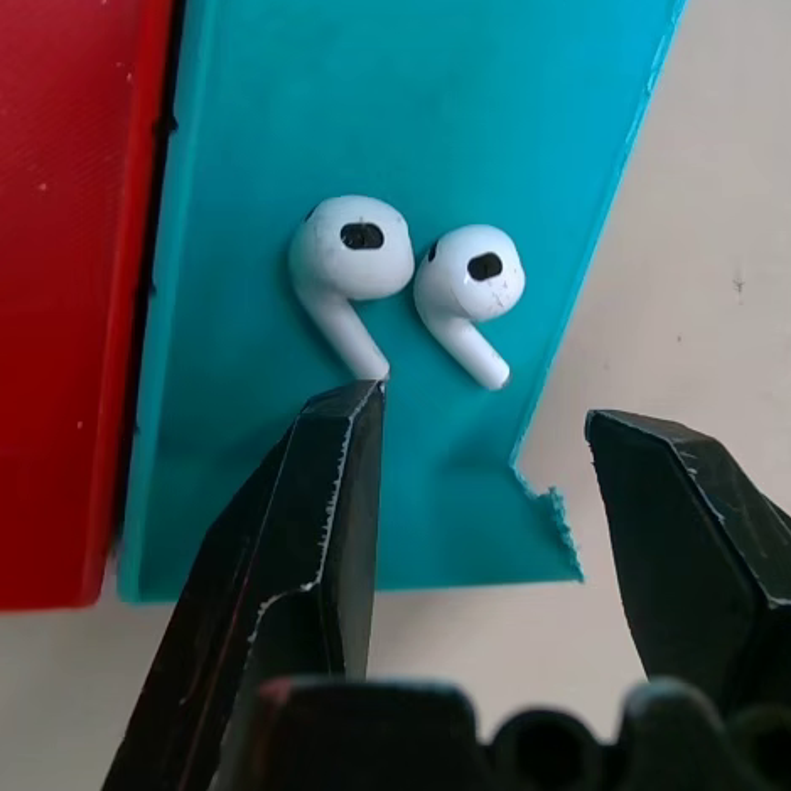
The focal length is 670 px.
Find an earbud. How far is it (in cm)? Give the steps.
Position in the image: (349, 252)
Edge pixels: (331, 344), (366, 198)
Span in the image = √((366 − 331)² + (344 − 198)²) = 150 px
Physical span ≈ 2.2 cm
Depth = focal length × physical span ÷ span in the image = 670 × 2.2 ÷ 150 = 9.8 cm
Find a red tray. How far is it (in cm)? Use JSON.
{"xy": [37, 75], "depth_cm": 7.3}
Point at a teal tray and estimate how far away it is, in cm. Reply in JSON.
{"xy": [461, 103], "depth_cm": 10.1}
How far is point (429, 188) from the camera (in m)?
0.104
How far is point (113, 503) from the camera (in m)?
0.089
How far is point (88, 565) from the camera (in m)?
0.089
